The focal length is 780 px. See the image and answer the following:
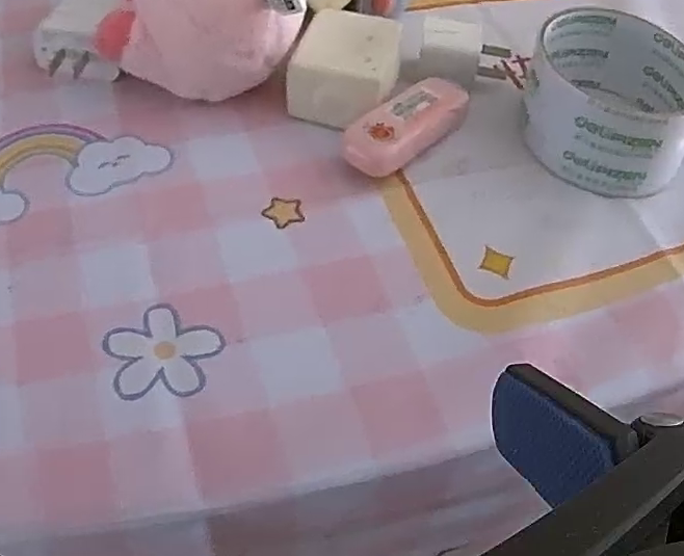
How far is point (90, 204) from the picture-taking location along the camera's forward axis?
29.5 centimetres

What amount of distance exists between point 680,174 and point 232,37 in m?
0.212

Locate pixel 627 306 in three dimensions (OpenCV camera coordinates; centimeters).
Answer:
(11.0, 1.3, 28.5)

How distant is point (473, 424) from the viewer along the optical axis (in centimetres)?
25.1

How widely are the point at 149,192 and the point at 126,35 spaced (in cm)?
7.0

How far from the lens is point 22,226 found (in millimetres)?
285

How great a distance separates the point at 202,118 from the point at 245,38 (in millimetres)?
47

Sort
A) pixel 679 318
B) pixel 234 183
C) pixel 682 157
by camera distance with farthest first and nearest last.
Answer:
pixel 682 157 > pixel 234 183 > pixel 679 318

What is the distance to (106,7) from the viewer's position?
13.20 inches

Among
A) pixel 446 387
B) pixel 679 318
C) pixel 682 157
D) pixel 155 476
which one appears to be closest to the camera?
pixel 155 476

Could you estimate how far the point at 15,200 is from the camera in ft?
0.960

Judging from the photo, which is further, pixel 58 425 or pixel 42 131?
pixel 42 131

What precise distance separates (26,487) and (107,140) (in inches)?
6.27

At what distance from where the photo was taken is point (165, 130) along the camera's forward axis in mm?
325

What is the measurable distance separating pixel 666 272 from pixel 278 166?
6.56 inches

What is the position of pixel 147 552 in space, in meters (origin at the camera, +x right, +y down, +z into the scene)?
(-0.058, 0.087, 0.226)

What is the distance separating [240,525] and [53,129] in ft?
0.634

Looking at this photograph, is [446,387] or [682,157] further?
[682,157]

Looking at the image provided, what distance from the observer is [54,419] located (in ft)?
0.775

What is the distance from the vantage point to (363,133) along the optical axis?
1.000ft

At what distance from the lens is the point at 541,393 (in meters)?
0.128

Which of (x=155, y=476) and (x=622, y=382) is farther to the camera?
(x=622, y=382)

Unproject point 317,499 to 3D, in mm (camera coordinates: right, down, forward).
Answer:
(-6, 69, 235)
